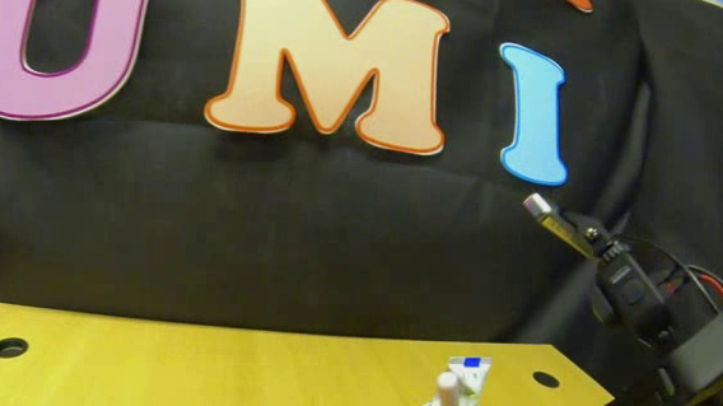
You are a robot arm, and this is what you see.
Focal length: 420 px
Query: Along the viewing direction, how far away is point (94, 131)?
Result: 0.440 m
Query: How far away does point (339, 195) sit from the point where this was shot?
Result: 0.592 m
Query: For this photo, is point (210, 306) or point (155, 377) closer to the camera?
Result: Point (155, 377)
